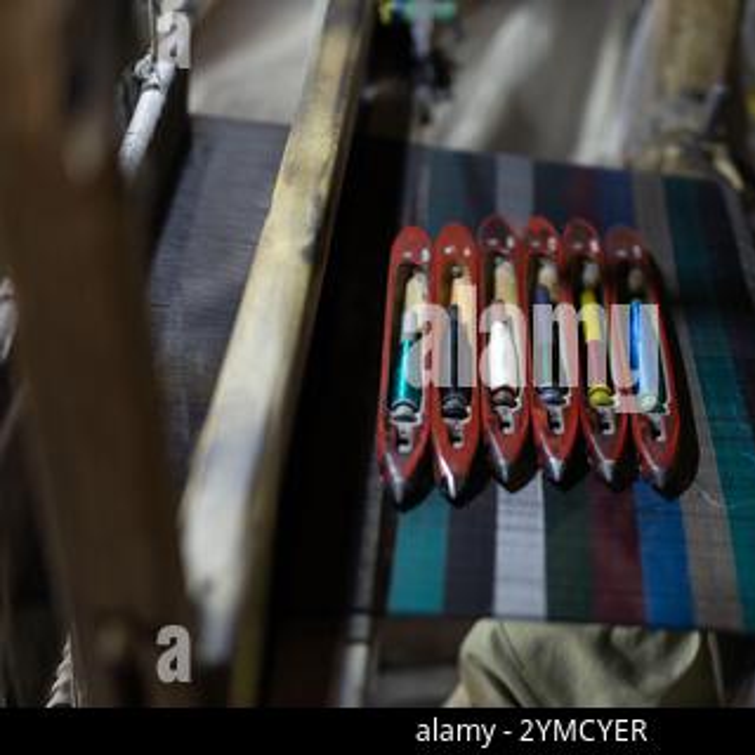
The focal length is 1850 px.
how far away is the thread spool at x=409, y=355 from the camera in this shot
In meters, please.
Answer:
1.64 m.
Relative to the camera, is the point at x=81, y=506 farther off than the point at x=576, y=503? Answer yes or no.
Answer:
No.
Next, the distance between the point at x=576, y=503 and the thread spool at x=409, y=355. In meters, please.
Answer:
0.21 m.
From where this photo was taken, how far away is the point at x=652, y=296? In meters, please.
Answer:
1.77 m.
Length of the straight line joining the point at x=175, y=244 and the point at x=652, y=296? In meters, please.
Answer:
0.46 m.
